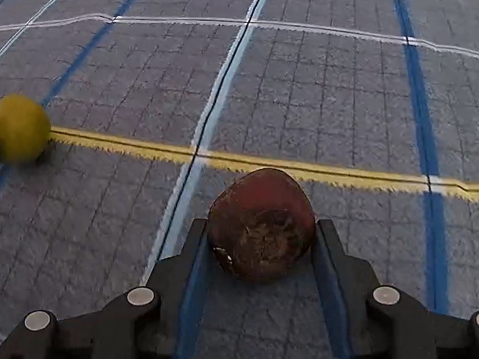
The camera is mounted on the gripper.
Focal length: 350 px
Would the reddish-brown fruit at (262, 226) be narrow enough for fingers opened to 0.62 inches? Return JSON. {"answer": false}
Which horizontal direction does the yellow-green fruit at (19, 128) take toward the reddish-brown fruit at (262, 226) in this image, right or left? Return JSON. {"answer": "right"}
If the reddish-brown fruit at (262, 226) is your reference, is the yellow-green fruit at (19, 128) up or down in this image? Return JSON. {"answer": "up"}
